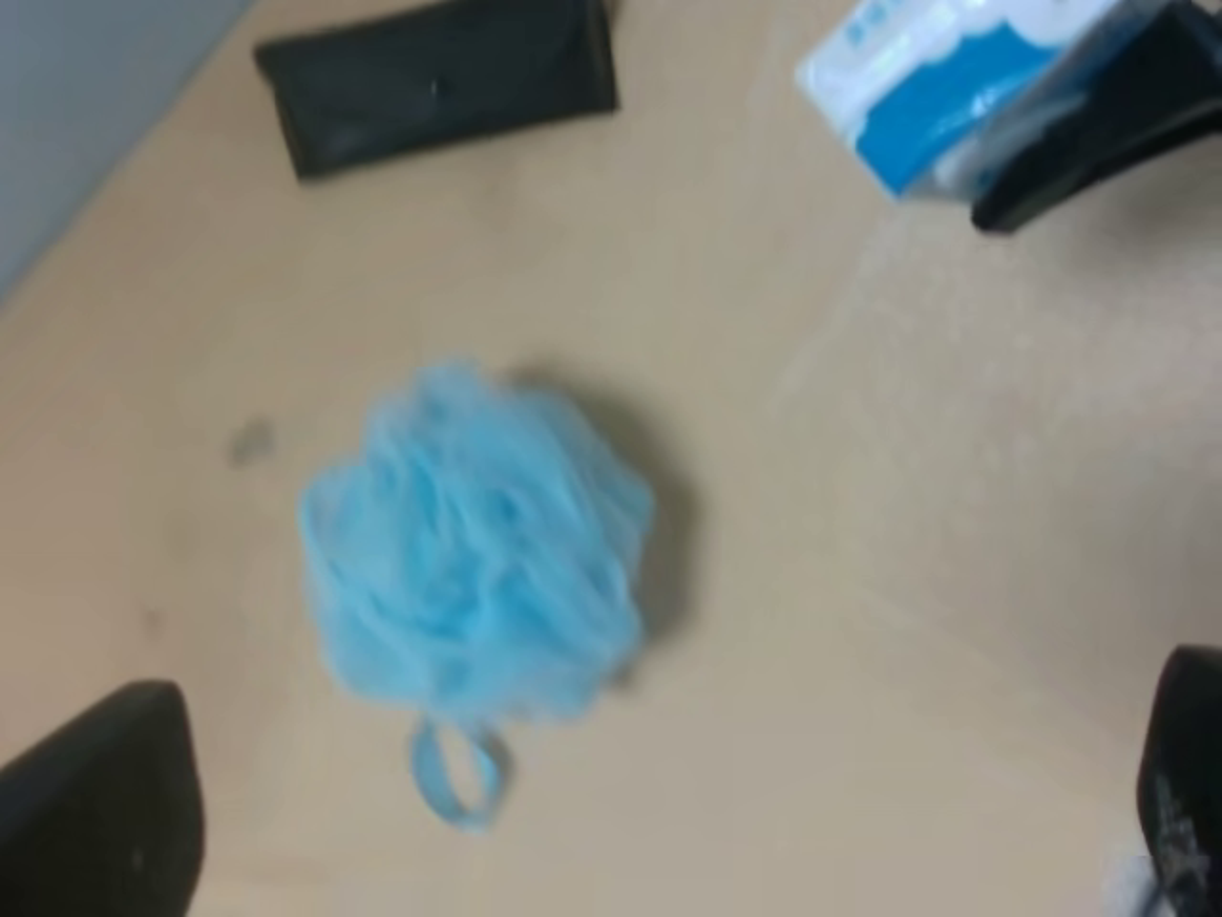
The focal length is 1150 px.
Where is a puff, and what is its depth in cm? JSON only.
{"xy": [480, 545], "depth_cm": 41.2}
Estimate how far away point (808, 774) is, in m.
0.483
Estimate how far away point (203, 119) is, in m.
0.601
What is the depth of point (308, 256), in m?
0.574
